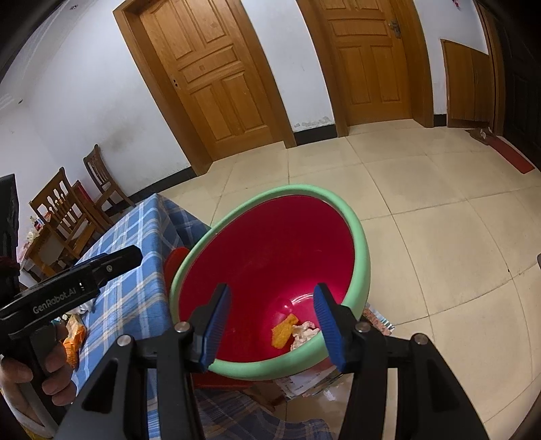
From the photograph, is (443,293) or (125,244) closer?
(125,244)

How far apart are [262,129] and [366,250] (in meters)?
1.82

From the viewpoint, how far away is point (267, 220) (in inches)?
12.73

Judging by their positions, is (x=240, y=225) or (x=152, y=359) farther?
(x=240, y=225)

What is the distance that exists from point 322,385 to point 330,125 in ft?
5.49

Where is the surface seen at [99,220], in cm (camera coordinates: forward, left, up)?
(134.5, 149.3, 13.1)

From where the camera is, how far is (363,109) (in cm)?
147.4

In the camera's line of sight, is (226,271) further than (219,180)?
No

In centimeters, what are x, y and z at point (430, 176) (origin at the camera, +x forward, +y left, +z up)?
(91.2, -92.9, 34.2)

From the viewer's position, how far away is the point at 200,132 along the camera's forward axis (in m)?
1.74

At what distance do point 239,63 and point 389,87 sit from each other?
4.318 ft

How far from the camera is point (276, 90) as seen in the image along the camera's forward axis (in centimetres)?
126.7

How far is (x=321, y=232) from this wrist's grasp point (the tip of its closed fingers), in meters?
0.18

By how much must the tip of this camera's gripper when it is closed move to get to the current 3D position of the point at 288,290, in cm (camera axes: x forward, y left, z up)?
(29.3, -3.6, -8.0)

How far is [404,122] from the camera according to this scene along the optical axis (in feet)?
4.70

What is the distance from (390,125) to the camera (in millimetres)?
1442

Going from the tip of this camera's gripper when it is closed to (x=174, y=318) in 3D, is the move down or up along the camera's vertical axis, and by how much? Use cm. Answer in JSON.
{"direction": "down", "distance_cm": 5.6}

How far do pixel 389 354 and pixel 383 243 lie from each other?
0.82 metres

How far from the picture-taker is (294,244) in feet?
1.15

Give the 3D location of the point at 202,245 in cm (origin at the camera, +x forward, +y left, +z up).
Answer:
(30.3, 10.4, -1.6)

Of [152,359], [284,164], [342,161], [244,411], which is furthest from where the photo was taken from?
[284,164]

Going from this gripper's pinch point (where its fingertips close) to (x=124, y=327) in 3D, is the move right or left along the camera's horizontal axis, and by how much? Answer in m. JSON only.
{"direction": "left", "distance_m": 0.178}

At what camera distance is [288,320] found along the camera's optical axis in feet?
1.28

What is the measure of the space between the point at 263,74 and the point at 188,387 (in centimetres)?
166.3

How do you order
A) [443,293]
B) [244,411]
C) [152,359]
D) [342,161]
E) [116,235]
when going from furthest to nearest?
1. [342,161]
2. [443,293]
3. [116,235]
4. [244,411]
5. [152,359]

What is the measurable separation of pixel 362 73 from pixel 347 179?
110.8 cm

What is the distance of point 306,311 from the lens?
402mm
